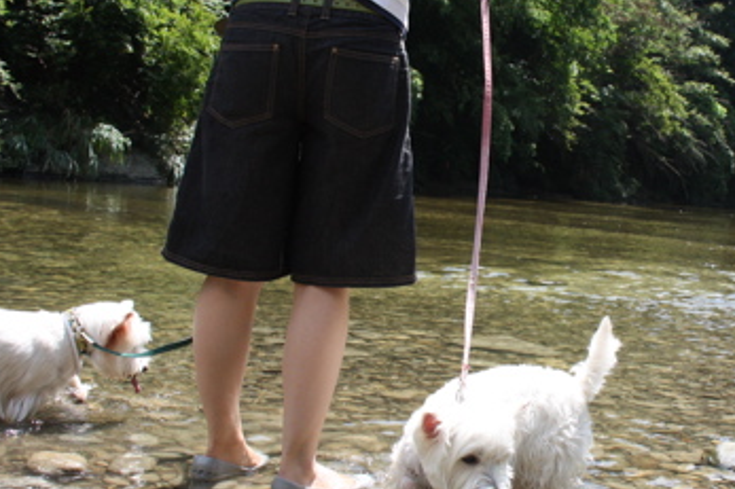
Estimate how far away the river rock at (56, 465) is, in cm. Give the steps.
Edge pixels: (25, 464), (87, 464)
True size: about 18.5 cm
Apparent size = 87 - 25 = 62 px
Focal length: about 1080 px
Depth = focal length * true size / apparent size = 1080 * 18.5 / 62 = 322.3 cm
